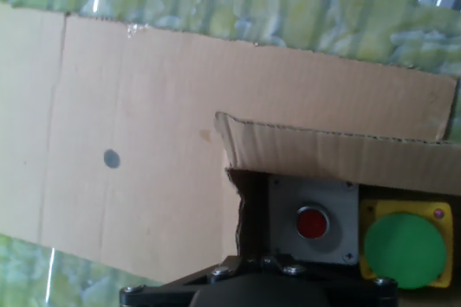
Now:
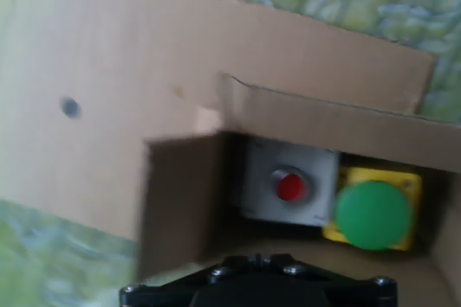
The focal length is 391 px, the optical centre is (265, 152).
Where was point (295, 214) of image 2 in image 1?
[322, 253]
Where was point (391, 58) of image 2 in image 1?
[411, 85]
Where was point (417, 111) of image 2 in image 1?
[445, 137]
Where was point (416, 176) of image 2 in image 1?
[445, 205]
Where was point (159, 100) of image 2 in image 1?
[190, 149]
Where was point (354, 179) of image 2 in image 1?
[380, 212]
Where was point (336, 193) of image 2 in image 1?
[363, 228]
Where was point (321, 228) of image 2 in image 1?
[356, 266]
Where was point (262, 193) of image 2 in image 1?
[286, 232]
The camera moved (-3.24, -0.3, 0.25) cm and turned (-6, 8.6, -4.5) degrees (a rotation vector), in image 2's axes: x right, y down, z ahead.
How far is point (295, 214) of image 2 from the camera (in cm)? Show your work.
In image 1: (322, 253)
Lens distortion: small
Without the rotation = (322, 253) rotated by (6, -8.6, 4.5) degrees = (256, 211)
Parallax in x = 256 - 295 = -39 px
Pixels from centre = 256 - 265 = -9 px
Depth = (focal length × move right - pixels from centre × move ahead) / parallax = (391 × (-3.24) - (-9) × 0.25) / (-39) = (-1266.84 - (-2.25)) / (-39) = -1264.59 / (-39) = 32.4 cm
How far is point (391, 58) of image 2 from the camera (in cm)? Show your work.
In image 1: (411, 85)
Lens distortion: small
Without the rotation = (411, 85) rotated by (6, -8.6, 4.5) degrees = (356, 55)
Parallax in x = 356 - 391 = -35 px
Pixels from centre = 356 - 265 = 91 px
Depth = (focal length × move right - pixels from centre × move ahead) / parallax = (391 × (-3.24) - 91 × 0.25) / (-35) = (-1266.84 - 22.75) / (-35) = -1289.59 / (-35) = 36.8 cm
